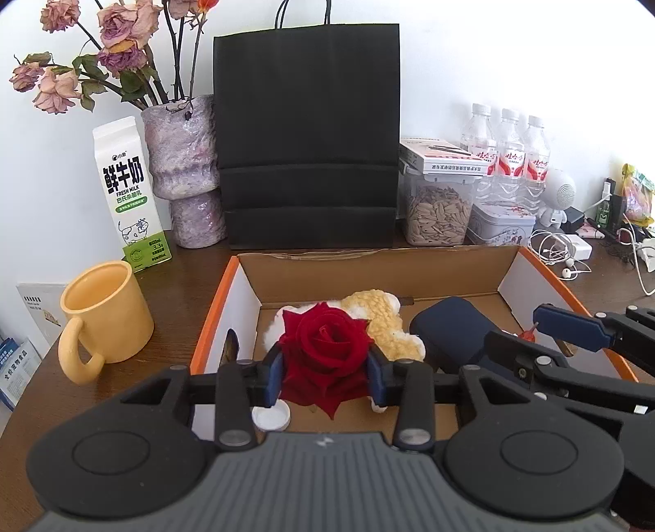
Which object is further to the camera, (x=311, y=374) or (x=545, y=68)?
(x=545, y=68)

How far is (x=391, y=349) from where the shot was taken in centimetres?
21.7

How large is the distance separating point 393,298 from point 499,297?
17.6 cm

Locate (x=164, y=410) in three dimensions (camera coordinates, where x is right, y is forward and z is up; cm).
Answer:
(-4.2, 6.6, -3.6)

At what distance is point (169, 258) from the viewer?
0.446 metres

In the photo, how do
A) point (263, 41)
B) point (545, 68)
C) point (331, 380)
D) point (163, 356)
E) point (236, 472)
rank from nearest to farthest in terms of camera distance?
point (236, 472) → point (331, 380) → point (163, 356) → point (263, 41) → point (545, 68)

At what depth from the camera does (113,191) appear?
1.134ft

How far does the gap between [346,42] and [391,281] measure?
0.308 m

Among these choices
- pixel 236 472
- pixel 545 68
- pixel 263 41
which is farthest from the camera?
pixel 545 68

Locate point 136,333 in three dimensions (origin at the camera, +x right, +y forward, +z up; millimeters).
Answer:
(-201, 275, -63)

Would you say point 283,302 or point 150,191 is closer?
point 283,302

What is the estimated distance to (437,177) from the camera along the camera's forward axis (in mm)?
378

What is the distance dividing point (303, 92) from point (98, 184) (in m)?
0.498

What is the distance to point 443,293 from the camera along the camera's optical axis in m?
0.339

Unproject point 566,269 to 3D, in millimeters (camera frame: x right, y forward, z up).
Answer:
(376, 369, 6)

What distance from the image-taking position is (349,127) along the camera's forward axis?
1.212 feet

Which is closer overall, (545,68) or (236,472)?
(236,472)

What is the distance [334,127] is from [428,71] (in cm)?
21.8

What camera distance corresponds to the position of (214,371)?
20.0cm

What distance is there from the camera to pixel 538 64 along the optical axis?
14.49 inches

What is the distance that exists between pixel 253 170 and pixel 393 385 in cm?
38.0

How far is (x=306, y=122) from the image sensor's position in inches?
14.59

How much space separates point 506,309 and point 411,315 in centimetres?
12.2
